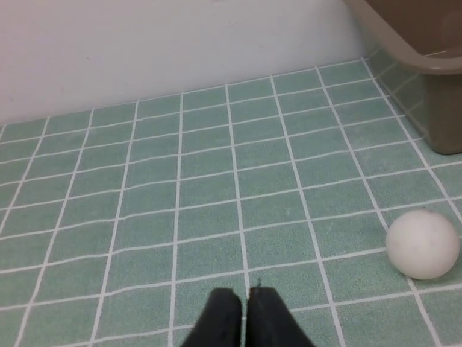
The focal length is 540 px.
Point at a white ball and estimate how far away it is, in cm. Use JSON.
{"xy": [423, 238], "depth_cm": 30.5}
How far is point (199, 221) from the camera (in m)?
0.390
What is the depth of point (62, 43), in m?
0.521
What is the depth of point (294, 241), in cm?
35.9
